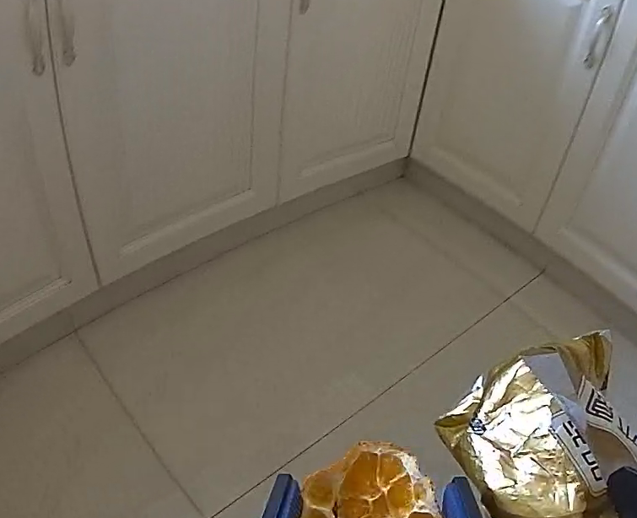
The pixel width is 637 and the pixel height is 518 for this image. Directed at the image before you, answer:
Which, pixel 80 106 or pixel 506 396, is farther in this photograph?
pixel 80 106

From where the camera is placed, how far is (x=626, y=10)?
79.0 centimetres

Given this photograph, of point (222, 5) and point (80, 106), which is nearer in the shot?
point (80, 106)

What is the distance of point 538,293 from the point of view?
1145 mm

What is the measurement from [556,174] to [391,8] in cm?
51.1

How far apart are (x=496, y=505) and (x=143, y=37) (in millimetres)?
788

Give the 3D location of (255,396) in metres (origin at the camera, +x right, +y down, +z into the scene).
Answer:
(-0.112, 0.235, 0.879)

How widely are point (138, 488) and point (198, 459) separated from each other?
110 mm

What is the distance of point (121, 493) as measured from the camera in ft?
2.366

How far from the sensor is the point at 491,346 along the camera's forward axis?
3.304 feet

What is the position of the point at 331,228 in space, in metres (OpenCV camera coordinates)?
(0.031, -0.074, 1.253)

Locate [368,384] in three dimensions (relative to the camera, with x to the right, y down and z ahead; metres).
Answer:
(0.089, 0.224, 0.916)

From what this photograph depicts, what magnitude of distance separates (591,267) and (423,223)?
0.430 m

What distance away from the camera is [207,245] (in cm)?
109.3

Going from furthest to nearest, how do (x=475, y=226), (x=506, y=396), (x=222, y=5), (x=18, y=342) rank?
(x=475, y=226), (x=18, y=342), (x=222, y=5), (x=506, y=396)

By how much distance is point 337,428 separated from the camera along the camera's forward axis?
0.842m

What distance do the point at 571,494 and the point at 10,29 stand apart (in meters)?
0.774

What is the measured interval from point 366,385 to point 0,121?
2.472 ft

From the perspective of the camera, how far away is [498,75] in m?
1.088

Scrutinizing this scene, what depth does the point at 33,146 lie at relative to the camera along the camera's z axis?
701mm

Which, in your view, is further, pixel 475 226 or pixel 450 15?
pixel 475 226

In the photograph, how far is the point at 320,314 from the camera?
1.040 metres

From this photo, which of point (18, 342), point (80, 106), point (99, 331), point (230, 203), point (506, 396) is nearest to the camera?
point (506, 396)
